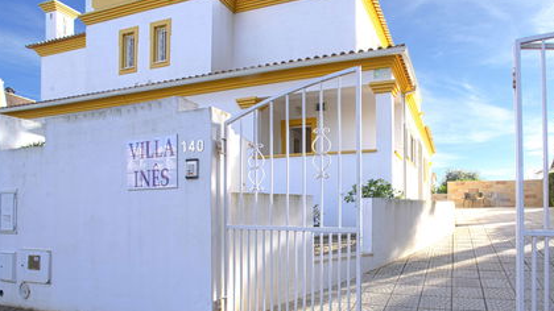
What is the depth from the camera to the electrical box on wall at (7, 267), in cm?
508.2
